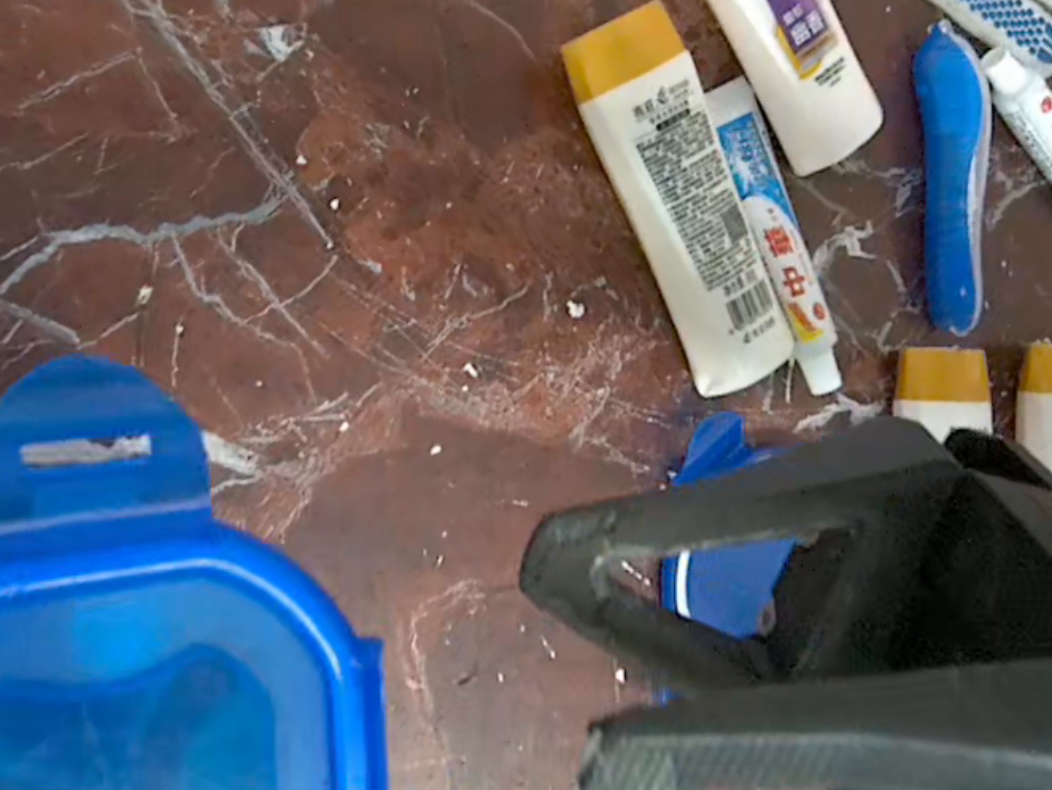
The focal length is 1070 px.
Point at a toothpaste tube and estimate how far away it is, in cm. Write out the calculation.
Position in the image: (731, 107)
Opposite edges: (724, 85), (834, 392)
Size in the image = √((834 - 724)² + (392 - 85)²) = 326 px
True size ≈ 10.8 cm
Depth = focal length × true size / size in the image = 1070 × 10.8 / 326 = 35.4 cm
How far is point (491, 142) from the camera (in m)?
0.340
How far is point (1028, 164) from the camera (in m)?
0.438
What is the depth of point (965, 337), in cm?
42.1
